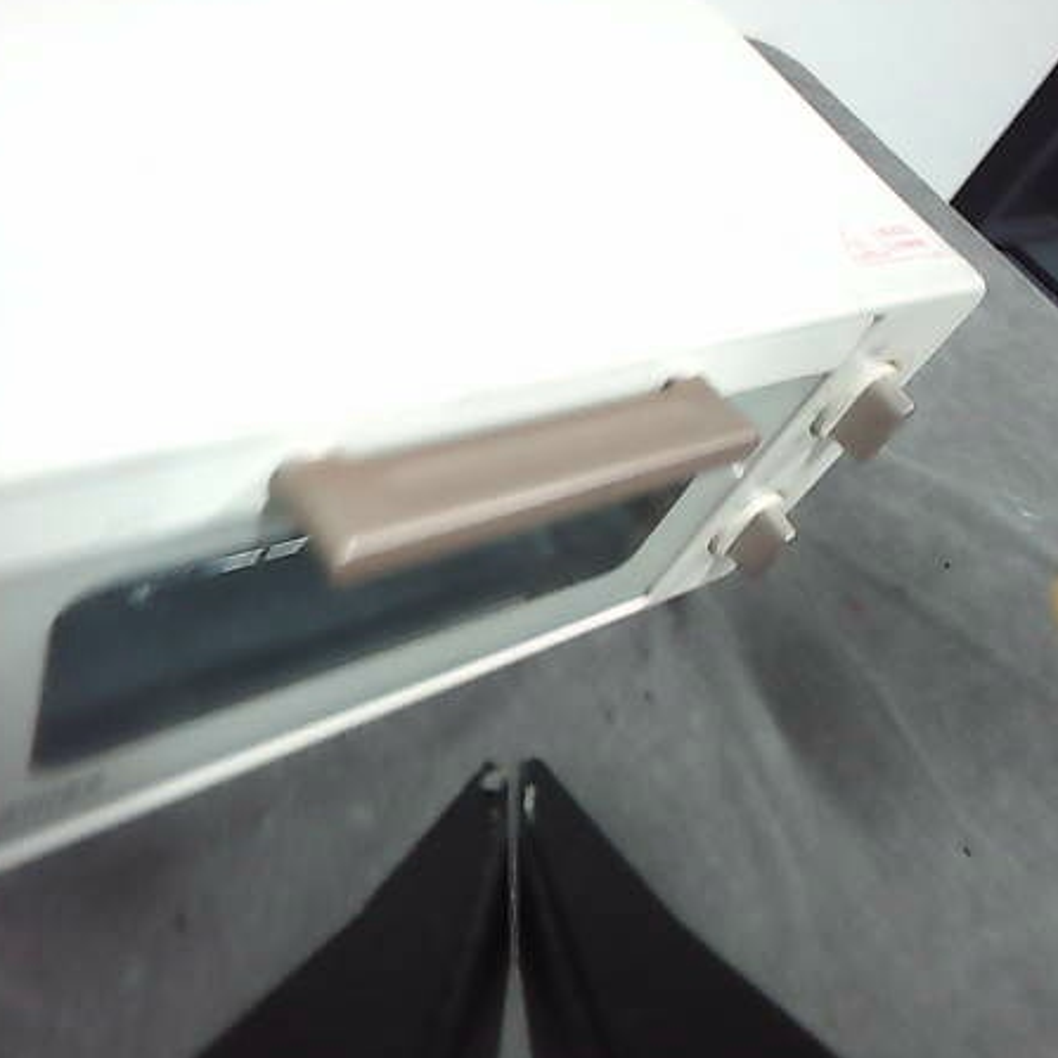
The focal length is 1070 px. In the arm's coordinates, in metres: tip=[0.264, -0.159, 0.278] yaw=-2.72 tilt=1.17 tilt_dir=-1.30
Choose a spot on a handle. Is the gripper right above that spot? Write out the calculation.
Handle: at (512, 476)
Spot straight below the gripper: below the picture
Error right in the picture ≈ 0.017 m
Error up in the picture ≈ 0.117 m
Picture right, in the arm's axes = (cos(yaw), sin(yaw)) = (cos(-2.72), sin(-2.72)) = (-0.912, -0.409)
Picture up, in the arm's axes = (-sin(yaw), cos(yaw)) = (0.409, -0.912)
Move = error right × picture right + error up × picture up = 0.017 × (-0.912, -0.409) + 0.117 × (0.409, -0.912) = (0.032, -0.114) m
New position = tip + move = (0.264, -0.159) + (0.032, -0.114) = (0.296, -0.273) m
Distance to move = √(0.032² + (-0.114)²) = 0.118 m
Lined up (within 0.02 m)? 0.118 ≥ 0.02, so no
